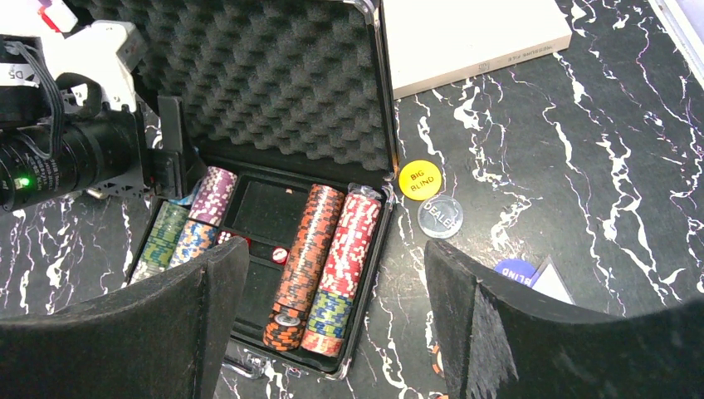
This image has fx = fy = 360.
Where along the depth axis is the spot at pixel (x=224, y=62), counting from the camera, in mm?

329 mm

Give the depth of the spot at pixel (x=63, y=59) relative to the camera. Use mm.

291 mm

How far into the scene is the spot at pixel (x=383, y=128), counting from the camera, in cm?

31.8 cm

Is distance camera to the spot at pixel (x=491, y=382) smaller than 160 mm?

yep

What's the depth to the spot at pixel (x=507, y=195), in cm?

39.3 cm

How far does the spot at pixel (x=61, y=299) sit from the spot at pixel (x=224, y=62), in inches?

16.7 in

